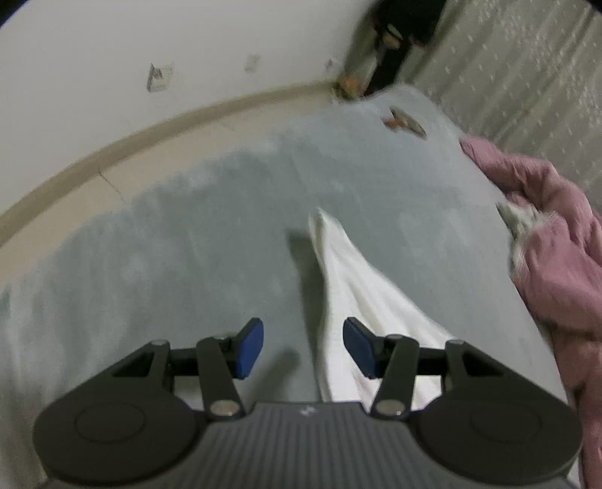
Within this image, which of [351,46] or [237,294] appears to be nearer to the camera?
[237,294]

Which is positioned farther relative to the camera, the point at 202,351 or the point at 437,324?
the point at 437,324

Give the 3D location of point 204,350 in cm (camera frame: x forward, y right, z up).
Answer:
(8.5, -3.5, -3.2)

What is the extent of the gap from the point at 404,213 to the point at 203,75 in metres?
0.980

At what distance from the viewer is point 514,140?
1.707 meters

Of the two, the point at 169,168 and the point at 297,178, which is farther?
the point at 169,168

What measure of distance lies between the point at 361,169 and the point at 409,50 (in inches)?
86.31

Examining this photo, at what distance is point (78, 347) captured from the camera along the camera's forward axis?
4.43 inches

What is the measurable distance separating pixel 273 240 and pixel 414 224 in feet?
0.716

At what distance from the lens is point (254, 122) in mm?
1248

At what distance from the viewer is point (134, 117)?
713 mm

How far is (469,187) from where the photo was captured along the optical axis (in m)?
0.630

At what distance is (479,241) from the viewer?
1.492 feet

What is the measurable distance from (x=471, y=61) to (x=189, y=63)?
81.35 inches

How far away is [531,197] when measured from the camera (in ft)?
2.381

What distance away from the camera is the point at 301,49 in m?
1.302

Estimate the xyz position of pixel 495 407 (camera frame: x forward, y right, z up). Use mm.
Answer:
(51, 47, -38)

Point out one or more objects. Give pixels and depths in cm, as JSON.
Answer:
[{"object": "bed", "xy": [181, 263], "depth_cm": 18.1}]
